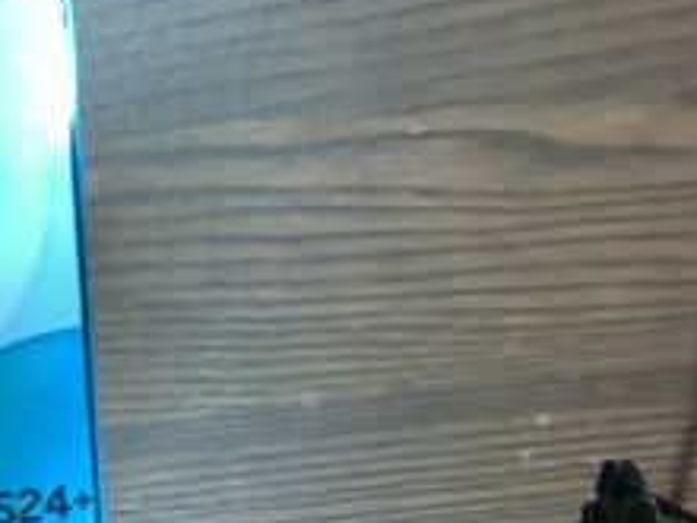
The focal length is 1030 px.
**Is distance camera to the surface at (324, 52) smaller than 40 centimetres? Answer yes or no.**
Yes

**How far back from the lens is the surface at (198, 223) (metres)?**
0.251 metres

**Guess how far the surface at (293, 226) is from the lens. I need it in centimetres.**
26.0 centimetres

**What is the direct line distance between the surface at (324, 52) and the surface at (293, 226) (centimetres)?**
4.3 centimetres

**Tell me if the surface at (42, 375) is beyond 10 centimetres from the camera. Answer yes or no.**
Yes

